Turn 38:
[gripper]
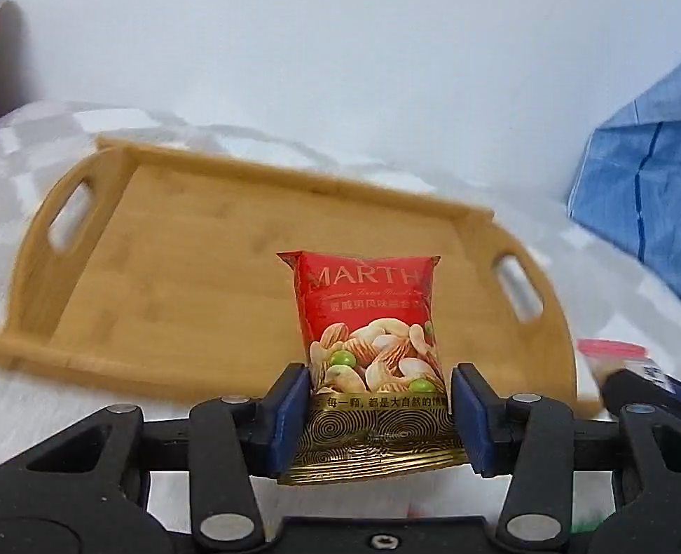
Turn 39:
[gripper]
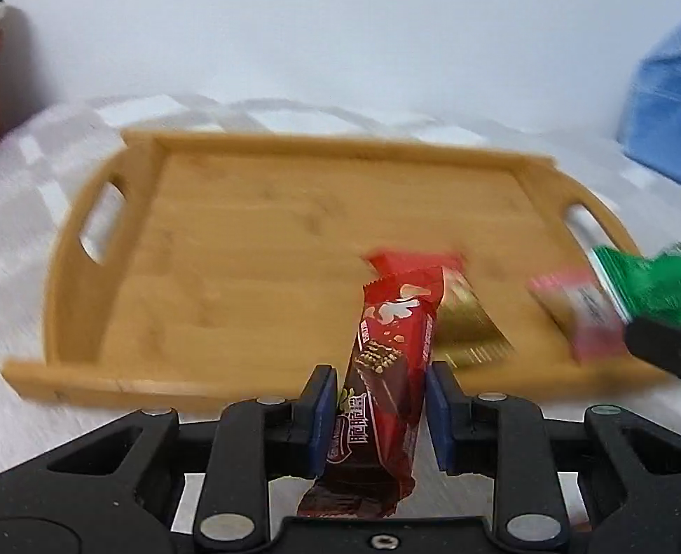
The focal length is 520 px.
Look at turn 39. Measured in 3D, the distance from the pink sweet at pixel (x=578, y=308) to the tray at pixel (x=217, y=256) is 21.4 cm.
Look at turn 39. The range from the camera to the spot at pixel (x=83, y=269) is 26.4 cm.
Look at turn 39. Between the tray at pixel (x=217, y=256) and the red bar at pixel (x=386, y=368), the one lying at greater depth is the tray.
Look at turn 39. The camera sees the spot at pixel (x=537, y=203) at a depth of 40.1 cm.
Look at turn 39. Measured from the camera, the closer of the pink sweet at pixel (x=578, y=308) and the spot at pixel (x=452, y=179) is the pink sweet at pixel (x=578, y=308).
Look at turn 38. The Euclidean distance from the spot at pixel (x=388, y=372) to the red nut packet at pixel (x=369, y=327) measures 1.6 cm.
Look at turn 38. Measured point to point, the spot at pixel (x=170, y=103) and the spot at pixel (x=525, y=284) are 47.3 cm apart.
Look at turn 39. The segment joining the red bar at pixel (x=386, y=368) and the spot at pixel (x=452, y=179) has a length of 30.0 cm.
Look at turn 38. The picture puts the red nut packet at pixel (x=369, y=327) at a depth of 15.5 cm.
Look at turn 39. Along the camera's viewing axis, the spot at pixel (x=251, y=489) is 7.3 cm out.
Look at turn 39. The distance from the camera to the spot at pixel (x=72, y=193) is 37.3 cm.
